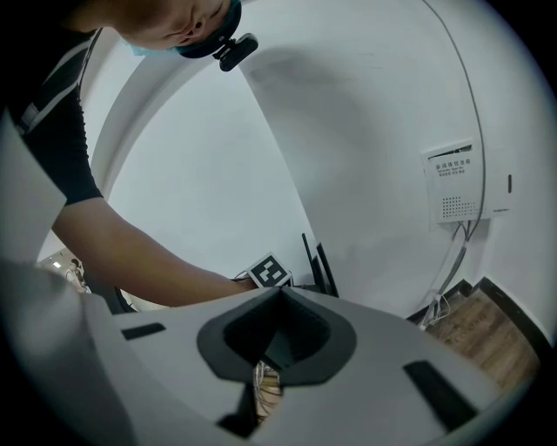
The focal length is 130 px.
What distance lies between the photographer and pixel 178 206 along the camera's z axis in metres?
0.474

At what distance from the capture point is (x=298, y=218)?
40.7cm

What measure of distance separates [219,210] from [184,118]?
0.402 m

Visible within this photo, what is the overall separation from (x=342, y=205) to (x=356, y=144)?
0.139m

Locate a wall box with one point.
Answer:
[452,194]

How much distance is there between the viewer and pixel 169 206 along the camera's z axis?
1.589 ft

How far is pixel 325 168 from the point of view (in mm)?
262

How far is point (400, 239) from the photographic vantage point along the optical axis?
0.921 ft

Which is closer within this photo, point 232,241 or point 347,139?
point 347,139

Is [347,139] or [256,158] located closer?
[347,139]

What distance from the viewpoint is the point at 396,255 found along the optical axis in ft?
0.966

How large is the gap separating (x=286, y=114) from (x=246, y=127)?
173 millimetres

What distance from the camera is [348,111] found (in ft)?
0.714

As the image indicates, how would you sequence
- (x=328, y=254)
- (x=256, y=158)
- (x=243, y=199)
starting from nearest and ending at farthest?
(x=328, y=254), (x=256, y=158), (x=243, y=199)

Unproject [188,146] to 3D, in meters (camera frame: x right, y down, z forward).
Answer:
(-0.345, -0.283, 0.392)

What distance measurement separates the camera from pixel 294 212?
40.3 cm

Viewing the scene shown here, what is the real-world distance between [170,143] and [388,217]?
79.6 cm

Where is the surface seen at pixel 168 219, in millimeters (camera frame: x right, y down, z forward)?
(-525, -15, 505)
